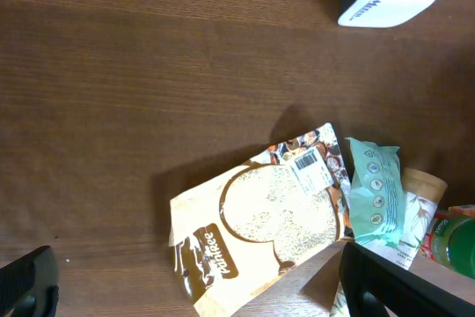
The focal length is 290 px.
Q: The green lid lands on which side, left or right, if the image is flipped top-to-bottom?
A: right
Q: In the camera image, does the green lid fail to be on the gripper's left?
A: yes
